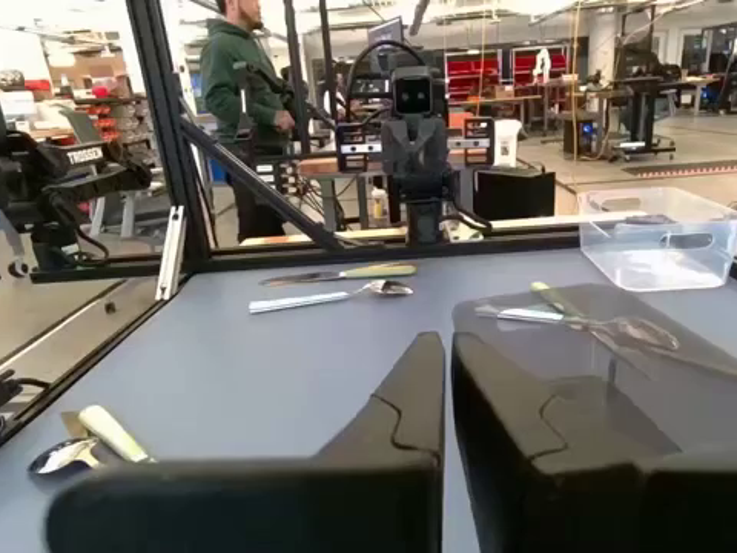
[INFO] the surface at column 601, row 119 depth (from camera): 483 cm
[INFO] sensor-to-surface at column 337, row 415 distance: 40 cm
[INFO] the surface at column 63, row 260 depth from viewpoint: 85 cm
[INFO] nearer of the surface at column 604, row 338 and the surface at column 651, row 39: the surface at column 604, row 338
